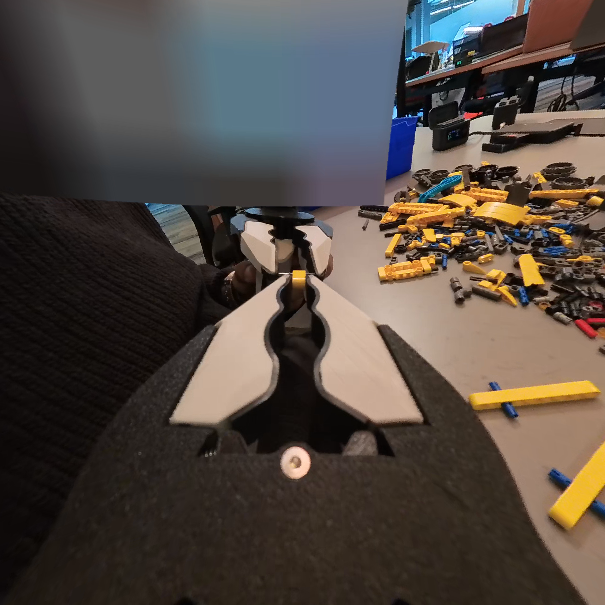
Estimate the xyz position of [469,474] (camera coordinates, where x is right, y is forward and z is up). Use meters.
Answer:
(0.036, 0.054, -0.037)

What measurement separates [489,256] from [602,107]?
4.160 meters

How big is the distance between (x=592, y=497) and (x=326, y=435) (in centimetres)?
13.7

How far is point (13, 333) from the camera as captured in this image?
0.412 ft

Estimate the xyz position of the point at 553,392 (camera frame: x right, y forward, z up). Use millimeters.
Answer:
(158, 160, -57)

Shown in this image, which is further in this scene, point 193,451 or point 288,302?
point 288,302

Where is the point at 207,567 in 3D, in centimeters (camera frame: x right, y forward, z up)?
(-1.5, 4.0, -4.1)

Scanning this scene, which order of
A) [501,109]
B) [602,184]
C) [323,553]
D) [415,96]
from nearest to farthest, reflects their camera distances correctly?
[323,553], [602,184], [501,109], [415,96]

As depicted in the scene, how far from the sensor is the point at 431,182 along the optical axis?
46.0cm

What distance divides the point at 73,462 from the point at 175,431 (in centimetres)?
11.0

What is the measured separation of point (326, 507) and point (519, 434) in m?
0.173

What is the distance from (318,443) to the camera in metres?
0.182

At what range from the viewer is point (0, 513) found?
0.331ft

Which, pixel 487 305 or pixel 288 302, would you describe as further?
pixel 487 305

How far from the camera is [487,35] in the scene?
2.410 metres

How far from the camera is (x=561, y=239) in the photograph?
0.881ft

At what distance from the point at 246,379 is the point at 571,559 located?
17.0 centimetres

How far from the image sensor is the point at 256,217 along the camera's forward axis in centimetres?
24.8

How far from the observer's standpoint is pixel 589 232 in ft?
0.873

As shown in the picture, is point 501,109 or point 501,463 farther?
point 501,109

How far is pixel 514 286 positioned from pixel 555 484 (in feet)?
0.532

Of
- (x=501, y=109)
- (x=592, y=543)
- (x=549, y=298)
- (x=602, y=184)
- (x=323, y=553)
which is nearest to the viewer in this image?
(x=323, y=553)

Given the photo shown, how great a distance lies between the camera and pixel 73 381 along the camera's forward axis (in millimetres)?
136
